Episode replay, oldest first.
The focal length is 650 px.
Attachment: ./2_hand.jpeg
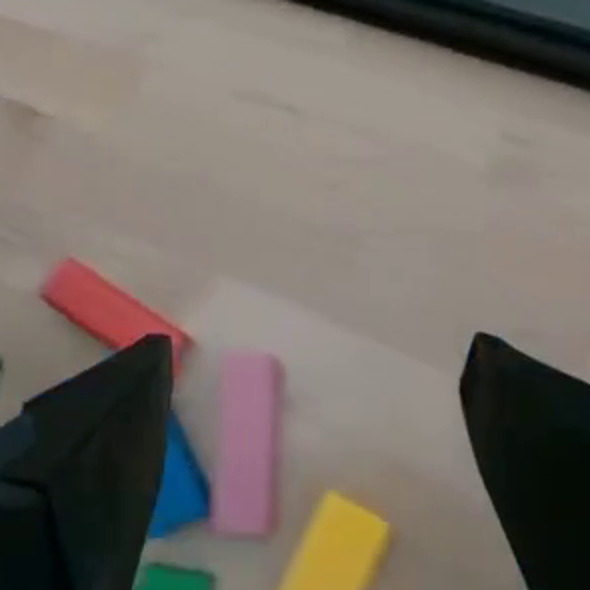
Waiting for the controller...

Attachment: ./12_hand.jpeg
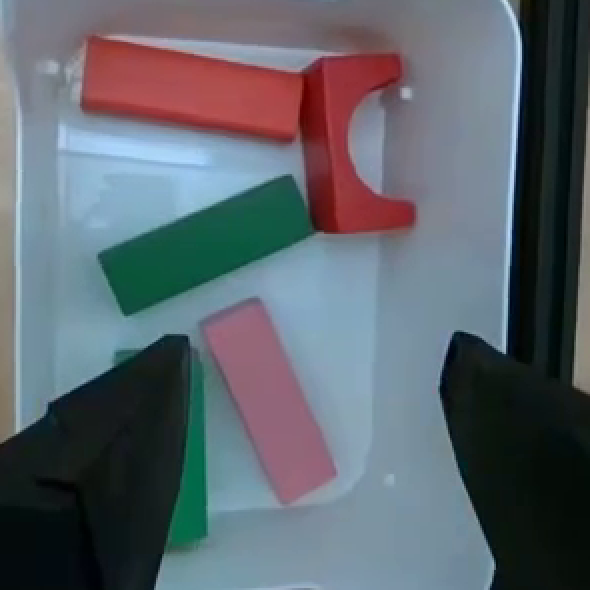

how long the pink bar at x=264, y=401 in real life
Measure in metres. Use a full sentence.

In the real world, the longest dimension of the pink bar at x=264, y=401 is about 0.077 meters.

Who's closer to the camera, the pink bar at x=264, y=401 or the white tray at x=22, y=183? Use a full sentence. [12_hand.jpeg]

Of the pink bar at x=264, y=401 and the white tray at x=22, y=183, the one in front from the camera's view is the white tray.

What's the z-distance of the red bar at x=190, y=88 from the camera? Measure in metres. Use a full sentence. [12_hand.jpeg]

The red bar at x=190, y=88 sits 0.226 meters from the camera.

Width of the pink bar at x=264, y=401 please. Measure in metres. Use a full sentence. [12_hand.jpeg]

The real-world width of the pink bar at x=264, y=401 is close to 0.025 meters.

